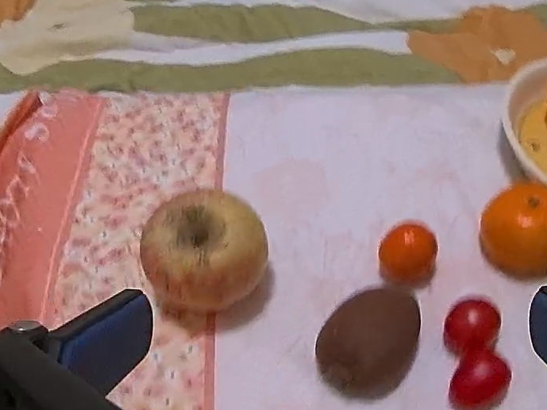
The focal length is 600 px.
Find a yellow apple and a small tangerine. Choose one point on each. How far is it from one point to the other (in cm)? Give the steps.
Yellow apple: pixel (203, 260), depth ≈ 30.8 cm
Small tangerine: pixel (408, 250), depth ≈ 34.7 cm
Gap across the image ≈ 11.3 cm
Depth gap = 34.7 − 30.8 = 3.9 cm
Total distance = √(gap across the image² + depth gap²) = √(11.3² + 3.9²) = 12.0 cm
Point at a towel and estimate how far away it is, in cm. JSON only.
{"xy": [352, 165], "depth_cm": 43.8}
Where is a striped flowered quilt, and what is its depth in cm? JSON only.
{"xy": [233, 6], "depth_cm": 92.1}
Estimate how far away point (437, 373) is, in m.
0.318
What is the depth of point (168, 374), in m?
0.313
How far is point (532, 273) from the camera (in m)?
0.369
